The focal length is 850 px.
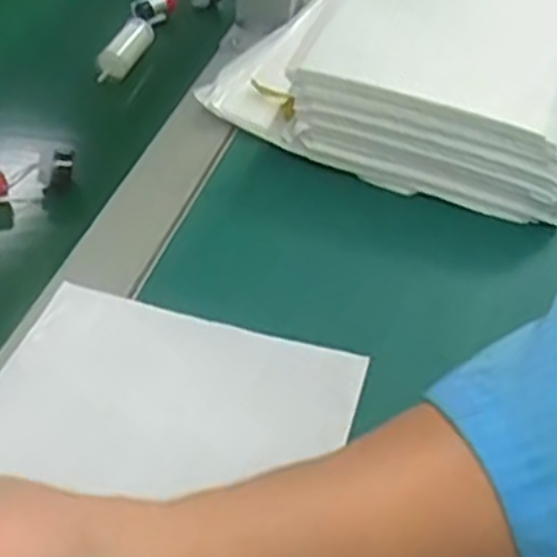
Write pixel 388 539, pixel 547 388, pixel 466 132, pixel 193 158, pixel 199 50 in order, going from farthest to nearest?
pixel 199 50, pixel 193 158, pixel 466 132, pixel 547 388, pixel 388 539

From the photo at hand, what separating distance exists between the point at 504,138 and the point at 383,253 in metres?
0.09

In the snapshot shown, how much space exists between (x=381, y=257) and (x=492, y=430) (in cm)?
20.1

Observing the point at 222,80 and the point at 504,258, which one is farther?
the point at 222,80

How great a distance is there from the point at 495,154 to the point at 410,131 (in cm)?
4.5

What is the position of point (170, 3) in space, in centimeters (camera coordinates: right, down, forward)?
(-7.6, -19.3, 58.5)

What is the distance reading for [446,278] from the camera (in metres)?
0.45

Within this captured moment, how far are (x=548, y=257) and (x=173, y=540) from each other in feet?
1.01

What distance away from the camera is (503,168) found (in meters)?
0.45

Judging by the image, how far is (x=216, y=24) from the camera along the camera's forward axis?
59.9 cm

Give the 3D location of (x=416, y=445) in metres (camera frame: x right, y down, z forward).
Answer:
(0.041, 0.049, 0.256)

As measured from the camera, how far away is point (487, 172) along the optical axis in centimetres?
44.8

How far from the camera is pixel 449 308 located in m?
0.45

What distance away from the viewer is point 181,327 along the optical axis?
15.51 inches

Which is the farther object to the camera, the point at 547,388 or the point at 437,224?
the point at 437,224

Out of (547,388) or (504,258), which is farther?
(504,258)

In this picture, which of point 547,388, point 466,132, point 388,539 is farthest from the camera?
point 466,132

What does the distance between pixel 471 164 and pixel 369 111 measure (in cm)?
6.1

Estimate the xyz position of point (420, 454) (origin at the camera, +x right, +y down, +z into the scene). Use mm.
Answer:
(41, 51, 252)

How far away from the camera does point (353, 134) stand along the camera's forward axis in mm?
460

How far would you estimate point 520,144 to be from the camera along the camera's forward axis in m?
0.43

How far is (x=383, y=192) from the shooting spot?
1.554ft

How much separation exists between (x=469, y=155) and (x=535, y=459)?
22.5cm
